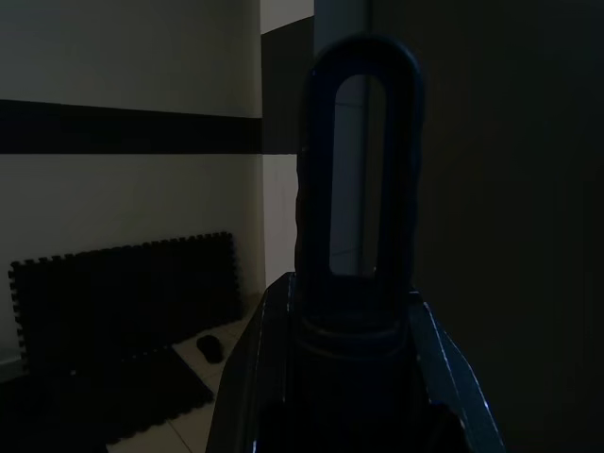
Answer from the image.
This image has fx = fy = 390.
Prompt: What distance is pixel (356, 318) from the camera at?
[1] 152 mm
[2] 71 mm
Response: 2

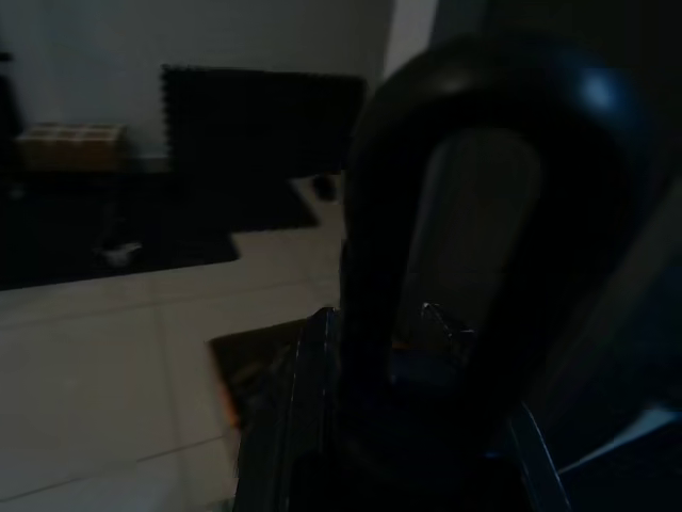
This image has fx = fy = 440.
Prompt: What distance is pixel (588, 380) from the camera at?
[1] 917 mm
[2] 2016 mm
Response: 1

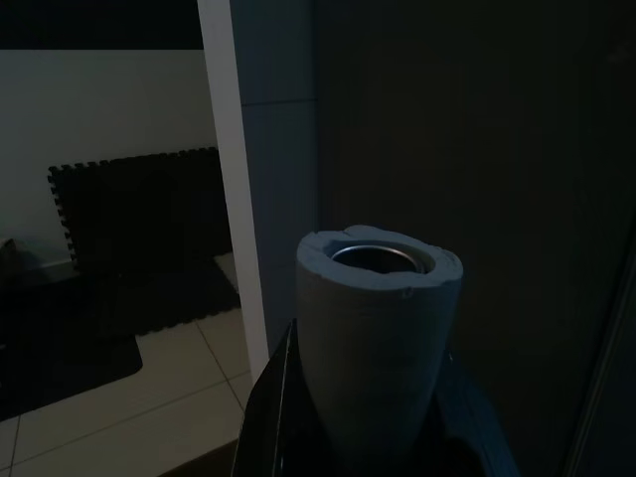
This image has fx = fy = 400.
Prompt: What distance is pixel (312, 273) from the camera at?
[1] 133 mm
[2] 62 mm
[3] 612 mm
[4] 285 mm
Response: 2

